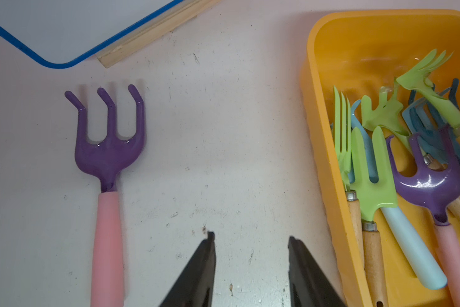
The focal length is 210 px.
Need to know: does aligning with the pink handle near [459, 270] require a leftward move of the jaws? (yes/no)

no

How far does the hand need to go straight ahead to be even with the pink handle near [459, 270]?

~7.4 cm

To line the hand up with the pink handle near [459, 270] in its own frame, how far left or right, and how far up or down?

right by 22.5 cm and down by 13.5 cm

